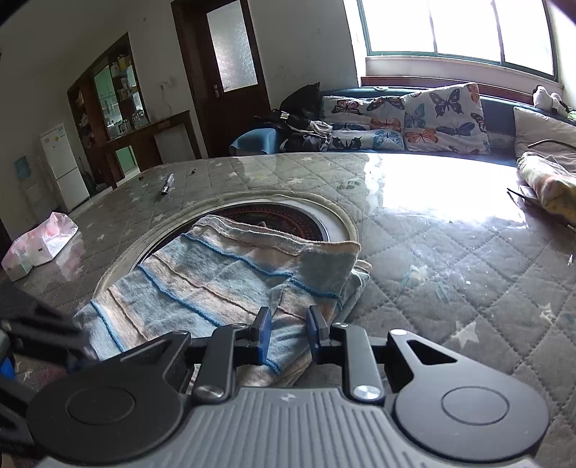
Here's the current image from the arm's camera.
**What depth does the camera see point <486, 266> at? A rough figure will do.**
Approx. 0.20m

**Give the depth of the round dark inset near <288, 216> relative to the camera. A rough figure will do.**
Approx. 0.34m

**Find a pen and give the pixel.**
<166, 184>

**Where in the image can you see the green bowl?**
I don't see any green bowl in this image.

